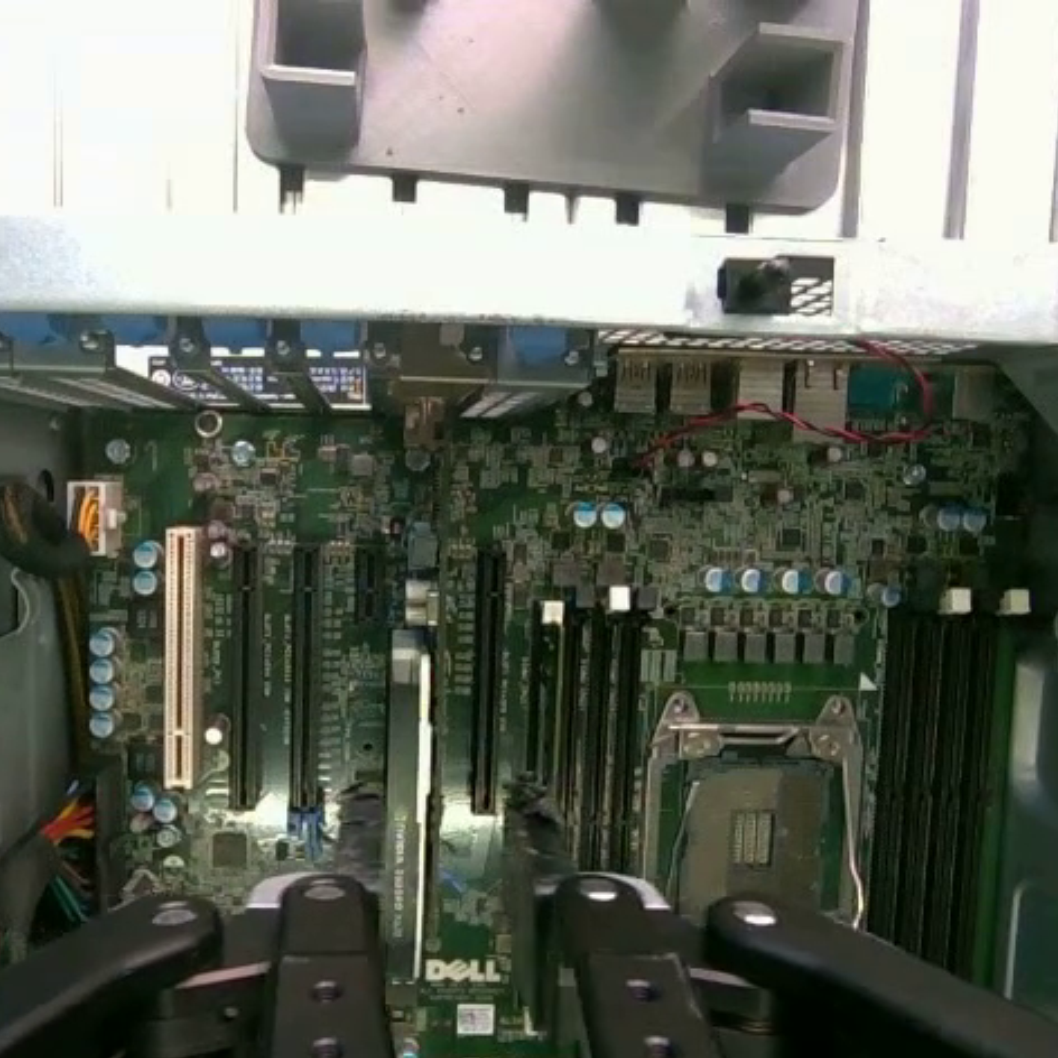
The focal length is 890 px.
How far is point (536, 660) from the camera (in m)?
0.301
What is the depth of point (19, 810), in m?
0.262
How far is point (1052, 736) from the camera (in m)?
0.295
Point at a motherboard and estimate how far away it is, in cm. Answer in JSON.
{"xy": [606, 606], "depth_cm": 29.0}
